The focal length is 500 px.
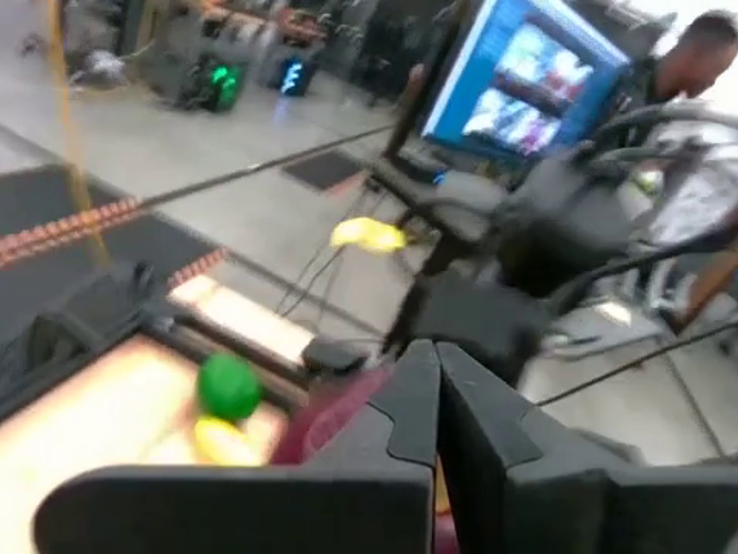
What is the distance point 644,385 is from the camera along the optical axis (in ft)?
10.582

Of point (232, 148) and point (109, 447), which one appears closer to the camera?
point (109, 447)

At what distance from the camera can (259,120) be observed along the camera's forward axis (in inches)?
184.92

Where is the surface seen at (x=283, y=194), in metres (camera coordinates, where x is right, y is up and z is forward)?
(-0.582, 0.564, 3.452)

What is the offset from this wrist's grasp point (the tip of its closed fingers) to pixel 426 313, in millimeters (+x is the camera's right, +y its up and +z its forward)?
(13, 3, 125)

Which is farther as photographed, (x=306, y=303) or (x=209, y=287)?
(x=306, y=303)

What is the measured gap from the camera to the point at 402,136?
1290 millimetres

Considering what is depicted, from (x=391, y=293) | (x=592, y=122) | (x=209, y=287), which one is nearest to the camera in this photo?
(x=209, y=287)

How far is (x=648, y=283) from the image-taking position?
3.249m

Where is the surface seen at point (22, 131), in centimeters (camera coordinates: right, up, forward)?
(-184.7, 77.5, 270.5)

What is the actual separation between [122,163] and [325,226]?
1.232 meters

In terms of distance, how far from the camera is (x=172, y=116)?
12.700ft

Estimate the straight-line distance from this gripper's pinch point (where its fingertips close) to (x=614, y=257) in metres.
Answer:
0.184

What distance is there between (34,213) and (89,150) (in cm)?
85.7

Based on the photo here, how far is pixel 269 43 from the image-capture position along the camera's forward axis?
5057 millimetres

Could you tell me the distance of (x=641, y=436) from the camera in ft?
8.632

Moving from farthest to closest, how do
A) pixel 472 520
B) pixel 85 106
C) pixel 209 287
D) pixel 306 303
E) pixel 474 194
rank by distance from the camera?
pixel 85 106 → pixel 306 303 → pixel 474 194 → pixel 209 287 → pixel 472 520

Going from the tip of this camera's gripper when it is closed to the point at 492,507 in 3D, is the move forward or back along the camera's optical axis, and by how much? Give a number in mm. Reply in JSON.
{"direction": "back", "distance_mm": 45}

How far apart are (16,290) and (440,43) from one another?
1605 millimetres

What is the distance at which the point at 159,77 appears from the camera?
405.7 cm

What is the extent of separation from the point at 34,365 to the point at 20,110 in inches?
119.80

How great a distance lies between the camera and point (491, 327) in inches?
8.89

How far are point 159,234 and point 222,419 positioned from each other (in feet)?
6.817

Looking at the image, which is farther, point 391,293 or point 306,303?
point 391,293

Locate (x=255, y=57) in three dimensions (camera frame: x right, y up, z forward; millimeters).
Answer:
(-1122, 2185, 5011)

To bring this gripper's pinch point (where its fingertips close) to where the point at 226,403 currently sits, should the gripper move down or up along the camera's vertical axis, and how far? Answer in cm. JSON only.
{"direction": "down", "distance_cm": 11.8}

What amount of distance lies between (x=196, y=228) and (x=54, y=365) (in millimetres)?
2175
